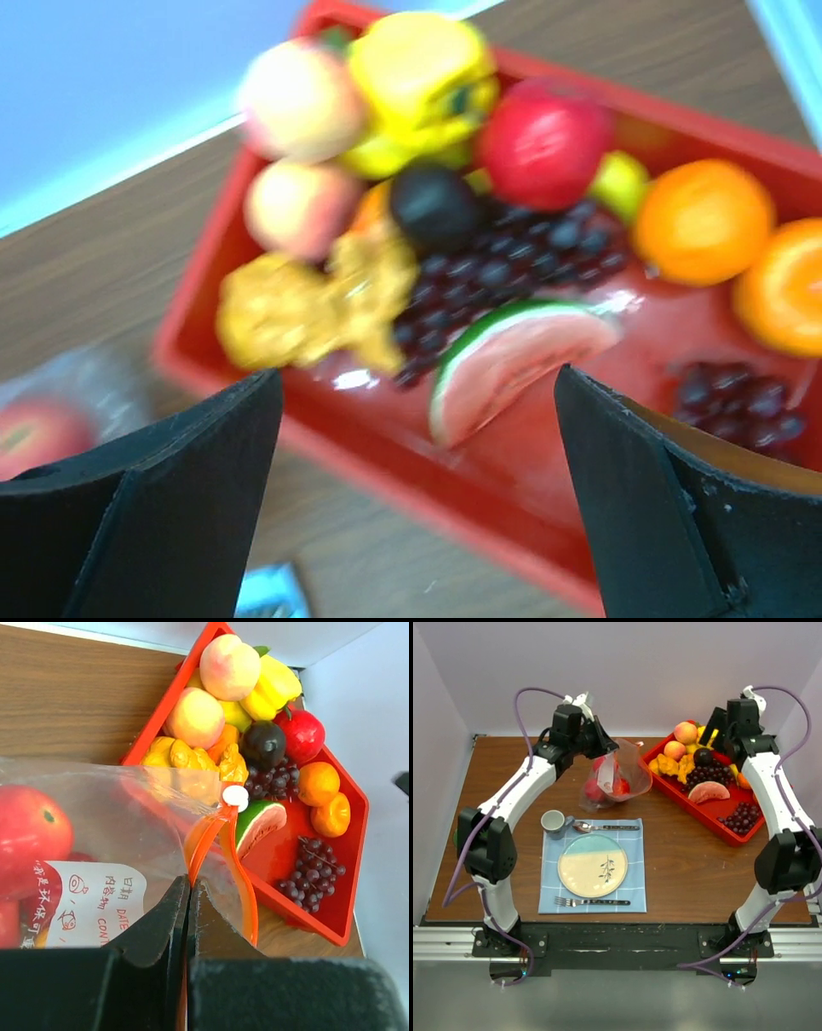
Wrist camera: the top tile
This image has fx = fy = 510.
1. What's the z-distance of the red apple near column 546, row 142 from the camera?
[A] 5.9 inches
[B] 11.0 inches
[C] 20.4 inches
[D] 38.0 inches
[B]
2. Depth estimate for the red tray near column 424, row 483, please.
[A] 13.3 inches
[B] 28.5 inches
[A]
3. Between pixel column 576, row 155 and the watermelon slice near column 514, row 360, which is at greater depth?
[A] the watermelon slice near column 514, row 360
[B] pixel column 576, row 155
[A]
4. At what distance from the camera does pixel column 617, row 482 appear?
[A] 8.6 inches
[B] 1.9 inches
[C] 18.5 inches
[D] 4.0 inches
[D]
